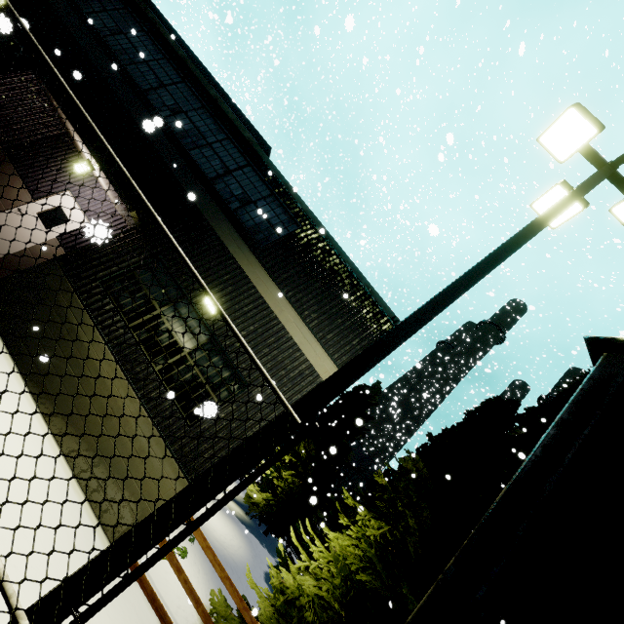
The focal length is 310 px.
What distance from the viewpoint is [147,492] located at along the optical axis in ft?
19.6

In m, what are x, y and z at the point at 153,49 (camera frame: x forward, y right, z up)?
(10.55, -5.36, 8.89)

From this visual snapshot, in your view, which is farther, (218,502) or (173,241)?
(173,241)

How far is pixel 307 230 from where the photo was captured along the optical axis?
9.07 meters

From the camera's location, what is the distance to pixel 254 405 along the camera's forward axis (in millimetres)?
6980

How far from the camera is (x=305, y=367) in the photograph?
7.57 meters

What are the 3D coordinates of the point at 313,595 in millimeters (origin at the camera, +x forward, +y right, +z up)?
(7367, 35, -6688)

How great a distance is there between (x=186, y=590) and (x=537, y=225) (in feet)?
27.8

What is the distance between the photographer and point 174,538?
5.57ft

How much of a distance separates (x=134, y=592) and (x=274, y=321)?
18.5 feet

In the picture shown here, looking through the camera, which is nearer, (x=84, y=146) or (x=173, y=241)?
(x=173, y=241)

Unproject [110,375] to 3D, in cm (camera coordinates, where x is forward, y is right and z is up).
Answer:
(654, -422, -134)

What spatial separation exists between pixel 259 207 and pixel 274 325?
3726mm

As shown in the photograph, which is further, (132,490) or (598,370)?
(132,490)

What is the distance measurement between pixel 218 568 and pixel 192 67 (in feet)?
45.3

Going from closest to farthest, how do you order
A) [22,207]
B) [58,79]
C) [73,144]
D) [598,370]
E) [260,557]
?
1. [598,370]
2. [58,79]
3. [22,207]
4. [73,144]
5. [260,557]

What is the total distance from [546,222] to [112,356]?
26.8ft

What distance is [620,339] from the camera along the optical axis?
160 cm

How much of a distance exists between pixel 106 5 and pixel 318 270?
12148 millimetres

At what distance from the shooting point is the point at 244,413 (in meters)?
6.86

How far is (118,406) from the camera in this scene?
6.38 meters

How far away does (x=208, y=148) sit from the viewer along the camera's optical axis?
9.52 metres

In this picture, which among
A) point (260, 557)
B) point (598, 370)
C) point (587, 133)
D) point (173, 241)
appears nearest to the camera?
point (598, 370)
